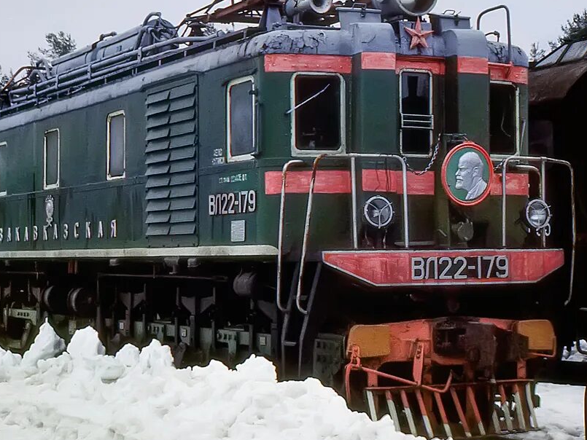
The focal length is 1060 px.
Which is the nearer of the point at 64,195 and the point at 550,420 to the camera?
the point at 550,420

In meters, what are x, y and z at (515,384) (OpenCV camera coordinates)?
(2.02, 1.50, 9.80)

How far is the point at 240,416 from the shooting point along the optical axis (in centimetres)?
853

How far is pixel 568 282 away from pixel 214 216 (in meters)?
4.33

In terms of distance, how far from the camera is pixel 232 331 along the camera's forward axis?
10619 mm

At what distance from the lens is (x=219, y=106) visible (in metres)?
10.4

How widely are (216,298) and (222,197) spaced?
1240 mm

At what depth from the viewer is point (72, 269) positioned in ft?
45.2

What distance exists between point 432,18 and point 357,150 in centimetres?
161

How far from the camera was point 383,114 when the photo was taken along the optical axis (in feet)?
31.9

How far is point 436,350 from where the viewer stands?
9300mm

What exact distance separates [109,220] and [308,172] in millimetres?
3748

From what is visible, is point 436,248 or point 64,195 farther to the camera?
point 64,195

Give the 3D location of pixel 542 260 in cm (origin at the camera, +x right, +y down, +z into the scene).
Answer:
(227, 37, 980)

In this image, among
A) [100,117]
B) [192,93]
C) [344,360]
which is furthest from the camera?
[100,117]

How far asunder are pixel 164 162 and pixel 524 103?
149 inches

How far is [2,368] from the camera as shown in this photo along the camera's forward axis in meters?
13.0

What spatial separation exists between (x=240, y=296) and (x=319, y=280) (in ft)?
6.00

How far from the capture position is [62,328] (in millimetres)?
14824

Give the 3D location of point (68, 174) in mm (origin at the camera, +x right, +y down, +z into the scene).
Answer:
(-2915, -589, 13605)

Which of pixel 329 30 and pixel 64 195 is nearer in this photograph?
pixel 329 30

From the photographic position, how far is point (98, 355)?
12.8 m

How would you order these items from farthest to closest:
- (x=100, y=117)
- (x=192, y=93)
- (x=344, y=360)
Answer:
(x=100, y=117), (x=192, y=93), (x=344, y=360)
